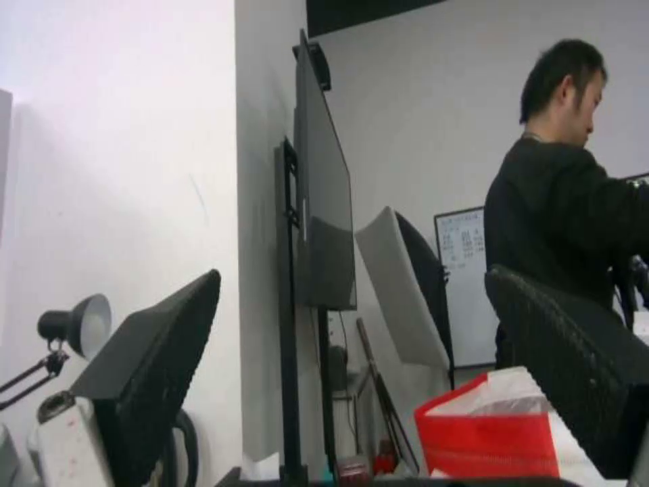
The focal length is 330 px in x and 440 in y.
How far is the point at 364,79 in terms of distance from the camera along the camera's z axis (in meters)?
3.090

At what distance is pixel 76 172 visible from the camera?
41.18 inches

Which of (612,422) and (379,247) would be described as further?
(379,247)

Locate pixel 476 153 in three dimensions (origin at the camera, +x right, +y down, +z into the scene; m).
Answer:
(1.241, -0.577, 2.719)

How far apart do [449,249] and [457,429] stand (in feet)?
8.048

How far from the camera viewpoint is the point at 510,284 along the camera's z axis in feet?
0.354

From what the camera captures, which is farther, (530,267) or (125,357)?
(530,267)

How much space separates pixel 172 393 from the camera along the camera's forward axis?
0.088 m

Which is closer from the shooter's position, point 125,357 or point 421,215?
point 125,357

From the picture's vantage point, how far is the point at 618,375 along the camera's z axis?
0.229ft

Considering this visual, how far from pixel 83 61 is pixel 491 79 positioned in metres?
2.807

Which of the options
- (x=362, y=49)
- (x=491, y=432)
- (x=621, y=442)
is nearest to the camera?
(x=621, y=442)

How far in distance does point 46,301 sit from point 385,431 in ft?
8.102

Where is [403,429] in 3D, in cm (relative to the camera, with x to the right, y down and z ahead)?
(61.8, 108.6, 263.7)

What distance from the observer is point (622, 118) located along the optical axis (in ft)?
8.023

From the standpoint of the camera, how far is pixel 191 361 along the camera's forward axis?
0.099 meters

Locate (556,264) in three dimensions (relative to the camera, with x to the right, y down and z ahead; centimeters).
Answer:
(62.4, 3.4, 89.2)

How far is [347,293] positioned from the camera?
1319mm

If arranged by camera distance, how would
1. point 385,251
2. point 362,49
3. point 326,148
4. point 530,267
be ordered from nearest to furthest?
point 530,267
point 326,148
point 385,251
point 362,49

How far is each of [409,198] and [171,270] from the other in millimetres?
2254

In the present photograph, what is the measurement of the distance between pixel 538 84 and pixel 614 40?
7.485 ft

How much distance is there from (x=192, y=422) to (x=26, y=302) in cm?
63.9

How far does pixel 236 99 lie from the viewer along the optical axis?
0.967 m
